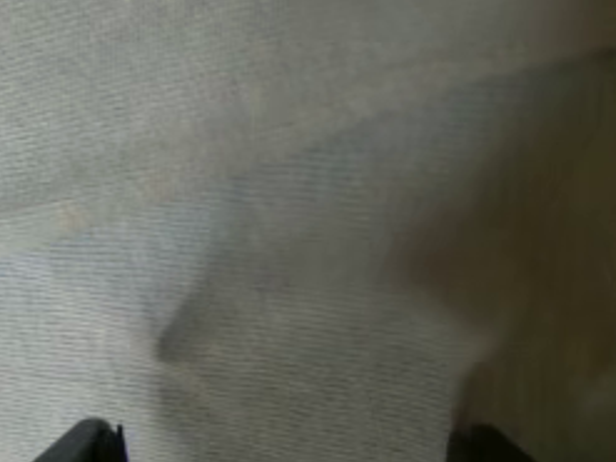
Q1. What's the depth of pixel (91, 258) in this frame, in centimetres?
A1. around 11 cm

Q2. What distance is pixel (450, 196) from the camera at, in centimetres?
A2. around 10 cm

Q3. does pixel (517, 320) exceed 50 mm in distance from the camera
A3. yes

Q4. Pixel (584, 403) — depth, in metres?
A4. around 0.10 m

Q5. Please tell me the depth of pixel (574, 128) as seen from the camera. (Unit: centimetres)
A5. around 9 cm

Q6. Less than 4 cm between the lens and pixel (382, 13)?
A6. no

